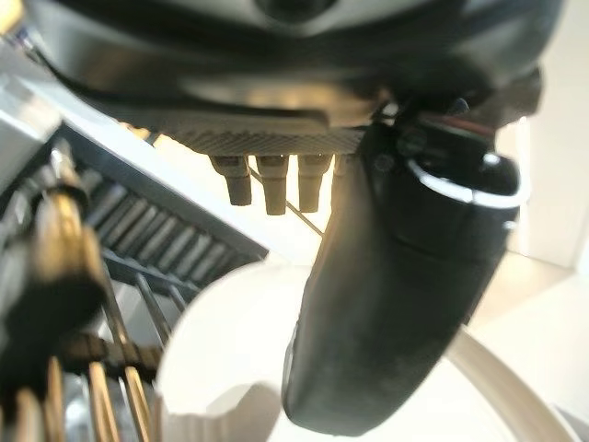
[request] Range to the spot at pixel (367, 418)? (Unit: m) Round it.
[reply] Approx. 0.08 metres
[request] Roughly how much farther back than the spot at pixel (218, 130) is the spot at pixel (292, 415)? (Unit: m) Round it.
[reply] Approx. 0.03 metres
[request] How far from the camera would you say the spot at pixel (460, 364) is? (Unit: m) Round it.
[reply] Approx. 0.21 metres
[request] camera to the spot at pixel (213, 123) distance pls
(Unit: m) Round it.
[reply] Approx. 0.06 metres
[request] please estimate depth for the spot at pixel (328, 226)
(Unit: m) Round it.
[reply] Approx. 0.07 metres
